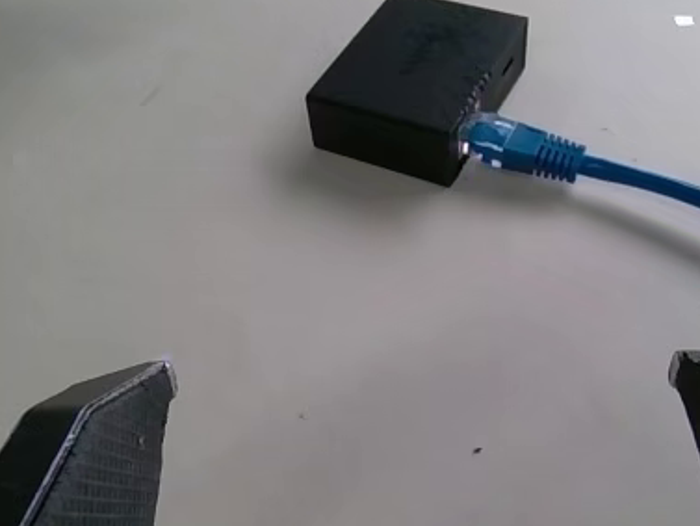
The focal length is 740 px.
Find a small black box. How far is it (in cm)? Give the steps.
Position in the image: (433, 60)
Opposite edges: (338, 57), (498, 105)
Apparent size = sqrt((498 - 338)^2 + (105 - 57)^2) = 167 px
Real size ≈ 5.0 cm
Distance from the camera = focal length * real size / apparent size = 740 * 5.0 / 167 = 22.2 cm
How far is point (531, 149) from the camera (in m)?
0.201
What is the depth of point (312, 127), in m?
0.222
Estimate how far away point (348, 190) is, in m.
0.216
